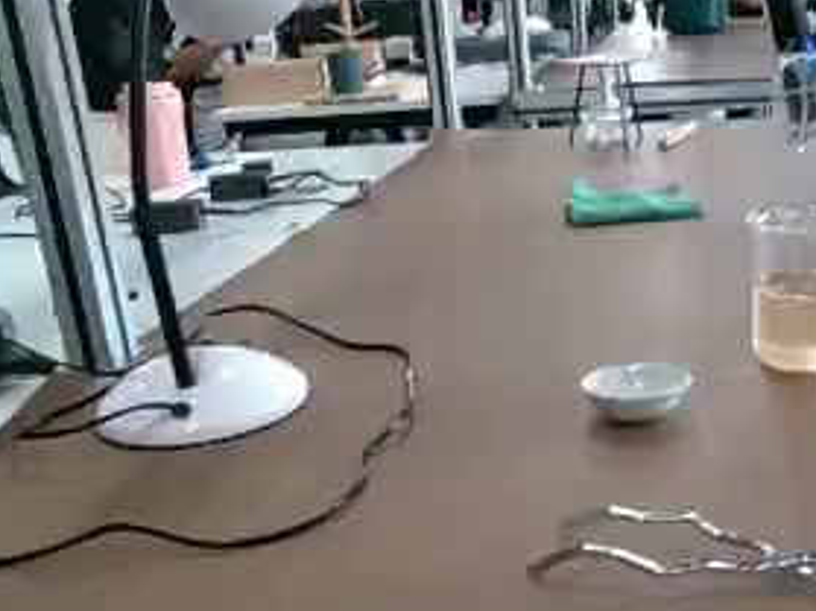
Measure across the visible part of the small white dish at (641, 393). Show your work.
True size: about 6.0 cm
Edge pixels: (586, 393), (685, 393)
Size in pixels = 685 - 586 = 99 px
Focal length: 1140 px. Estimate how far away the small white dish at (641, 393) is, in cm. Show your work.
Depth = focal length * true size / size in pixels = 1140 * 6.0 / 99 = 69.1 cm
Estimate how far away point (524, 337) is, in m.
0.87
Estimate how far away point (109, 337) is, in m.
0.85
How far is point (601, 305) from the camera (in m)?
0.94
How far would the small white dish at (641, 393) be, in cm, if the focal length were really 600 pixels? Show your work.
Depth = focal length * true size / size in pixels = 600 * 6.0 / 99 = 36.4 cm
